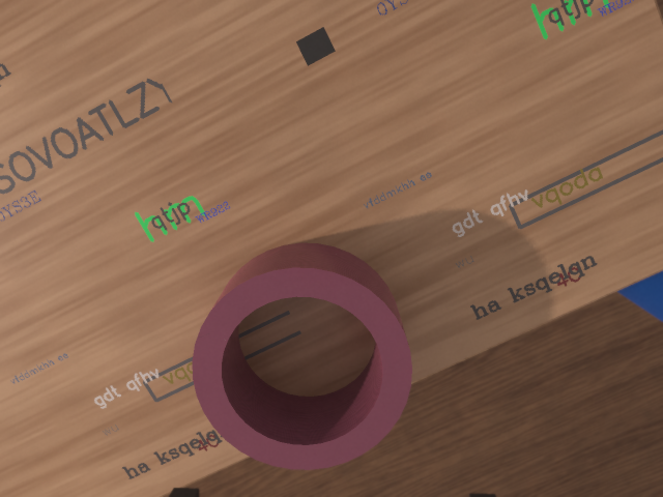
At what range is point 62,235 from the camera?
0.304m

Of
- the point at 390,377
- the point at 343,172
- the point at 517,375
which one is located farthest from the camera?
the point at 517,375

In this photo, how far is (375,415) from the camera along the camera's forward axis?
275mm

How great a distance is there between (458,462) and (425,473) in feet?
0.269

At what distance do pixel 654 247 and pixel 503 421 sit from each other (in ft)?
3.633

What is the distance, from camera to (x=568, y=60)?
0.919ft

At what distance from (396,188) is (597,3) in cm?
12.9

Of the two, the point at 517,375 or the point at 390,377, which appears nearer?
the point at 390,377

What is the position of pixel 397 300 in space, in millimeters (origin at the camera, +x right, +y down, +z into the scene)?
(36, 28, 311)

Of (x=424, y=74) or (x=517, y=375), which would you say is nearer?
(x=424, y=74)

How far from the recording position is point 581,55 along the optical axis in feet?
0.917

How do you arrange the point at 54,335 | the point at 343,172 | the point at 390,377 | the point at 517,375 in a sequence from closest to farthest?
the point at 390,377, the point at 343,172, the point at 54,335, the point at 517,375

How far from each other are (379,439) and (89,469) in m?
0.181

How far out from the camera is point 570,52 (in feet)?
0.916

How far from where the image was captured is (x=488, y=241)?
30.2cm

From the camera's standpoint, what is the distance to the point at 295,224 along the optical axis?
0.301m

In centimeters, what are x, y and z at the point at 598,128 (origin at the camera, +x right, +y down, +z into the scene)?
(13.4, -6.0, 28.8)

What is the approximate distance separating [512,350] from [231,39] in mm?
1134

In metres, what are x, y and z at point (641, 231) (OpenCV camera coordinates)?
(0.162, -0.009, 0.300)

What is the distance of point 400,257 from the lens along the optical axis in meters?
0.305

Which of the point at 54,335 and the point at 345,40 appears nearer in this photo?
the point at 345,40

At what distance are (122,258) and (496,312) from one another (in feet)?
0.668

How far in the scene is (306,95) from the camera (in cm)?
28.5
